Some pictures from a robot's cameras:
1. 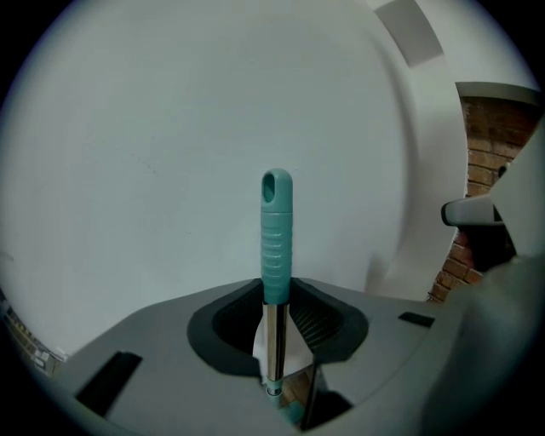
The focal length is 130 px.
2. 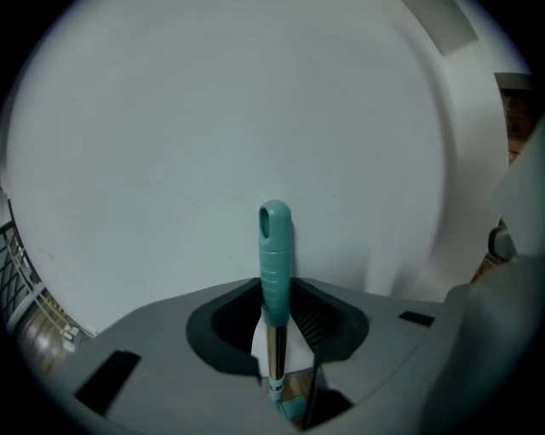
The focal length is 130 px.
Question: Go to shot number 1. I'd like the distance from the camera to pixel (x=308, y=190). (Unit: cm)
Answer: 10.1

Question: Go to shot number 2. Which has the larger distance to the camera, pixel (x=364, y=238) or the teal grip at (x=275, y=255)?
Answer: pixel (x=364, y=238)

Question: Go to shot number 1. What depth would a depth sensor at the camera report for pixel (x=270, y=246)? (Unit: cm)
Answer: 8.7

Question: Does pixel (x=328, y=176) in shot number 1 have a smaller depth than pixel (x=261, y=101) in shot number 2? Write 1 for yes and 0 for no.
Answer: 0

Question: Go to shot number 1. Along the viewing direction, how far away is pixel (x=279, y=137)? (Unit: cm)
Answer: 8.0

